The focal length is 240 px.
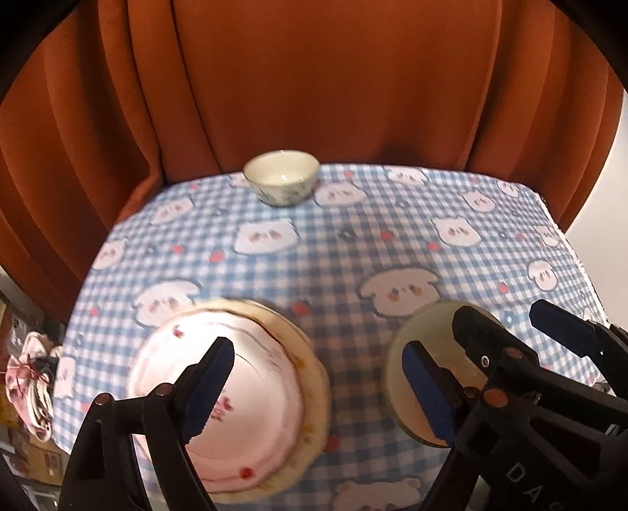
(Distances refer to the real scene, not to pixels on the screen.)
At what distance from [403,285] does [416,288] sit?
0.062 feet

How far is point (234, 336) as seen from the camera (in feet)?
0.715

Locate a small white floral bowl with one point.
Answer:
(280, 183)

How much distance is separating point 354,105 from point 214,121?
27.0cm

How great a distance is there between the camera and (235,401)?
195mm

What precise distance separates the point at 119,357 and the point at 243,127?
1.473 ft

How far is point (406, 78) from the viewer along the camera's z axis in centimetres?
32.0

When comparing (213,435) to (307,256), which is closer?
(213,435)

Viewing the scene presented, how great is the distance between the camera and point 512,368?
58mm

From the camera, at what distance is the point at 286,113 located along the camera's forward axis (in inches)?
15.05

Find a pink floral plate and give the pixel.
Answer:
[224, 399]

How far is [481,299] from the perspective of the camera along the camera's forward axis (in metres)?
0.293

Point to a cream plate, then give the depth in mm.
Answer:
(310, 377), 198 mm

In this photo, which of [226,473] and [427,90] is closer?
[226,473]

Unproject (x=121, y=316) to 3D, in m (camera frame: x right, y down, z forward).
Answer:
(-0.289, 0.061, 0.269)

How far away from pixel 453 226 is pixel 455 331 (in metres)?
0.353

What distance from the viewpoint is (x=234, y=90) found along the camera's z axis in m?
0.323

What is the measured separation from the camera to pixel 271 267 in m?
0.325

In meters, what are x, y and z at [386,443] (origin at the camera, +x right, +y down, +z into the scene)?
(0.071, 0.170, 0.193)

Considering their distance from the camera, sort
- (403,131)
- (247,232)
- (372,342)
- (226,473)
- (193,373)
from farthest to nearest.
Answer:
(403,131)
(247,232)
(372,342)
(226,473)
(193,373)
